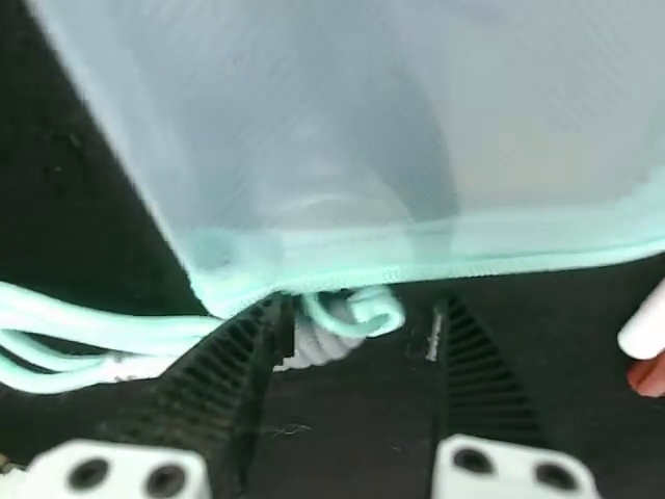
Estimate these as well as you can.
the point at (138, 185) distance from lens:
0.115 m.
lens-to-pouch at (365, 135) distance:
0.107 m.
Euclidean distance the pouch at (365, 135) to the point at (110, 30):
0.055 m.
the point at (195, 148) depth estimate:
0.109 m.
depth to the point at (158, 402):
0.091 m.
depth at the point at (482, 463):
0.078 m.
